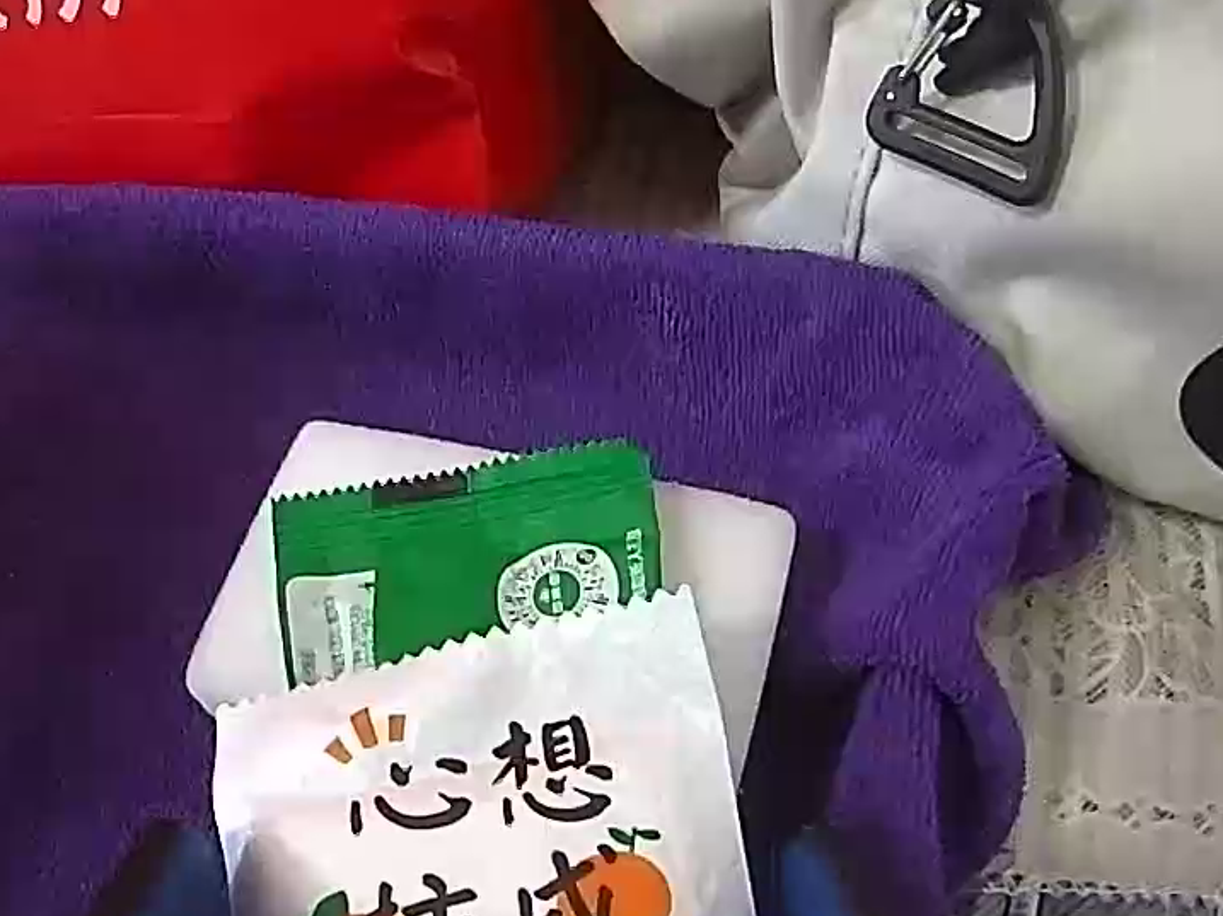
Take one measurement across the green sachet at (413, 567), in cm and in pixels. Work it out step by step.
Real size ≈ 5.5 cm
Opposite edges: (276, 593), (659, 523)
Size in pixels = √((659 − 276)² + (593 − 523)²) = 389 px
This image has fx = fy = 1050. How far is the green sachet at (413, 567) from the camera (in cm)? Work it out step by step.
Distance = focal length × real size ÷ size in pixels = 1050 × 5.5 ÷ 389 = 14.8 cm
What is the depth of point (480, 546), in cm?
14.5
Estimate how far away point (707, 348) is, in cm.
17.7
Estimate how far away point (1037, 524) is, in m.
0.140
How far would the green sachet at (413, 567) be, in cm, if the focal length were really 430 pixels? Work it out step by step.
Distance = focal length × real size ÷ size in pixels = 430 × 5.5 ÷ 389 = 6.1 cm
